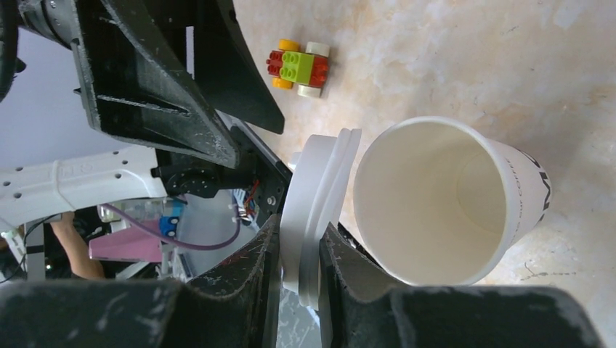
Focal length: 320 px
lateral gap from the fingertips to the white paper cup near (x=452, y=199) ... Right 11.7 cm.
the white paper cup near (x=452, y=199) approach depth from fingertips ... 6.4 cm.
